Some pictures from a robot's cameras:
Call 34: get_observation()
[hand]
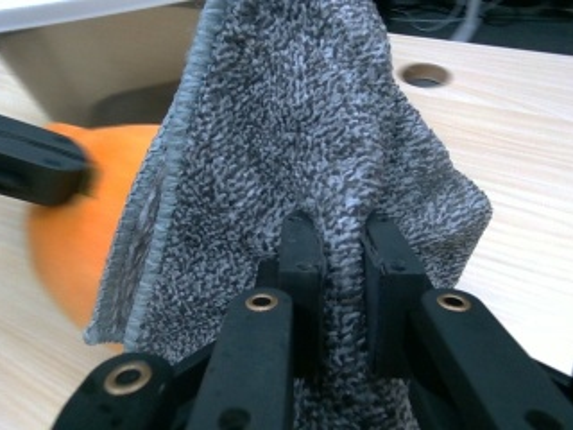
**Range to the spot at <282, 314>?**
The depth is 6.7 cm.

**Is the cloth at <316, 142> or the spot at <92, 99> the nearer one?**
It looks like the cloth at <316, 142> is nearer.

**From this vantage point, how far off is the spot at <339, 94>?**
Roughly 9.9 cm from the viewpoint.

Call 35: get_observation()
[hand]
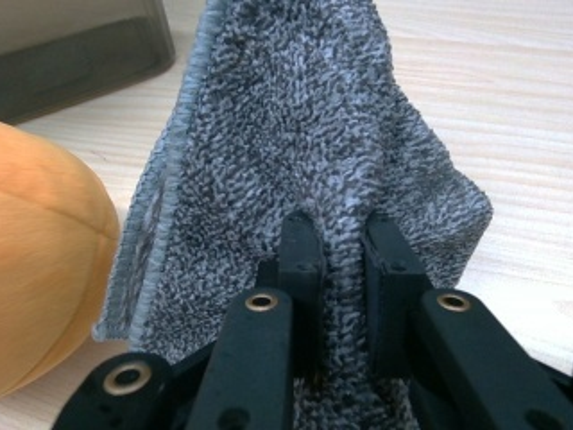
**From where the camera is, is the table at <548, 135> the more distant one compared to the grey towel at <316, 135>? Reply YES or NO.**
YES.

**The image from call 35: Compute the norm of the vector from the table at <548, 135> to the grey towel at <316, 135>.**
21.3 cm or so.

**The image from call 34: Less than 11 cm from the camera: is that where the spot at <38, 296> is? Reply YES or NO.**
NO.

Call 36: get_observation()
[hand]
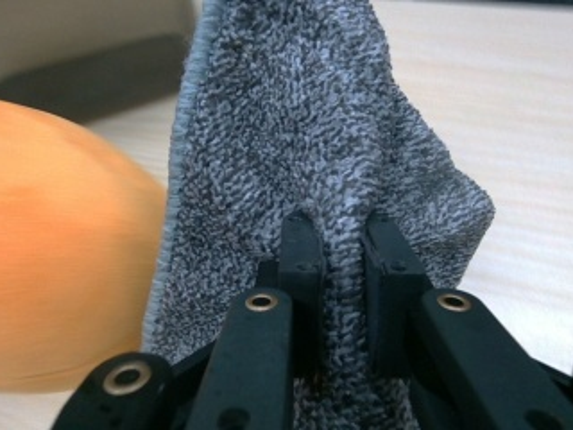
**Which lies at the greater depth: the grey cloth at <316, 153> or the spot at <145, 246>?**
The spot at <145, 246>, by depth.

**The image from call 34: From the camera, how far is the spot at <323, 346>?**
I'd say 8.4 cm.

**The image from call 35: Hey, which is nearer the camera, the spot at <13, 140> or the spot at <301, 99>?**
That would be the spot at <301, 99>.

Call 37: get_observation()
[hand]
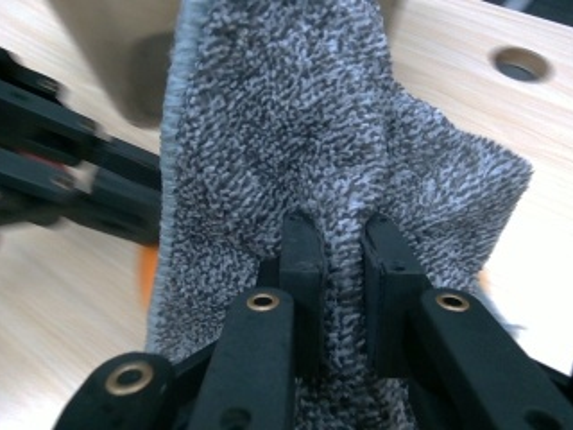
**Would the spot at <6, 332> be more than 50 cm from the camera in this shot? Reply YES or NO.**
NO.

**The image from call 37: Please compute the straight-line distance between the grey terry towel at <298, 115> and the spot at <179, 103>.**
2.9 cm

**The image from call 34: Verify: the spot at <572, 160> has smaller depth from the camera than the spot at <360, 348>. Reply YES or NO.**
NO.

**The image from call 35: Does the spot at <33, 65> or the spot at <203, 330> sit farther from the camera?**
It would be the spot at <33, 65>.

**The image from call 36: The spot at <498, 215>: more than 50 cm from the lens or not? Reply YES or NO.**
NO.

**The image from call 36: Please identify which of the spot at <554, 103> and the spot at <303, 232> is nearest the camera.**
the spot at <303, 232>

